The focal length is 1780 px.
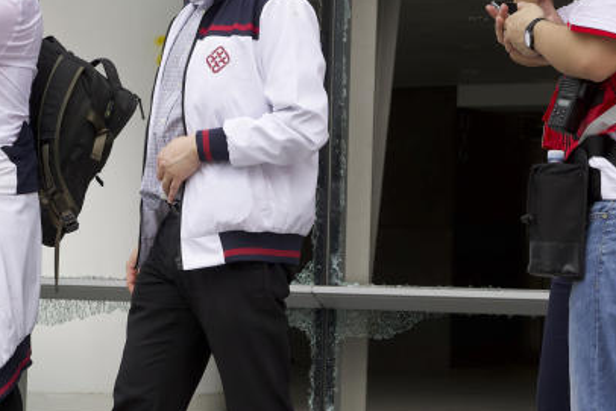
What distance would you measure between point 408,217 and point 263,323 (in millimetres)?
13616

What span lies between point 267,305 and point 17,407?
0.84 metres

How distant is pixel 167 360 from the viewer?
4.25m

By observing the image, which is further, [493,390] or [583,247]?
[493,390]

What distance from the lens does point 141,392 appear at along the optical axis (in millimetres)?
4218

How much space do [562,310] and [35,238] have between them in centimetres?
141

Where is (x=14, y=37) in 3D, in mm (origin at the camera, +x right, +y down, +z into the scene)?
(-764, -439, 4601)

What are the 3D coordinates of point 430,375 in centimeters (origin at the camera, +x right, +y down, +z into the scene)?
(91, 127, 1350)

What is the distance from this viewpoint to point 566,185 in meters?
3.30

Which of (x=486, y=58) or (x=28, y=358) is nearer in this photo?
(x=28, y=358)

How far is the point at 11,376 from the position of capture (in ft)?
14.8

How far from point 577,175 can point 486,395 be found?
9.19 meters

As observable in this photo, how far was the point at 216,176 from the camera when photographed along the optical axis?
4139mm

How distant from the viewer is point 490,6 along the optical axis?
3.55m

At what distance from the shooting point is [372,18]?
860 cm

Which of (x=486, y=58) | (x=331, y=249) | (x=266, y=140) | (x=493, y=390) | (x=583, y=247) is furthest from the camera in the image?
(x=486, y=58)

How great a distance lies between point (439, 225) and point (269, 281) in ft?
47.4

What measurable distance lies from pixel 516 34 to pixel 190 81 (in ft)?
3.62

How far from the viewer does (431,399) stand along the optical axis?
38.3ft

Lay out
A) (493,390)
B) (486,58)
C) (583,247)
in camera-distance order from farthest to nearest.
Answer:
1. (486,58)
2. (493,390)
3. (583,247)

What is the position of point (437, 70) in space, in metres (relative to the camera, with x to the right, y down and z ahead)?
(1.24, -1.30, 17.21)

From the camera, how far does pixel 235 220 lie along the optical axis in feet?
13.5

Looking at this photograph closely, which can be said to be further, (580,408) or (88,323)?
(88,323)
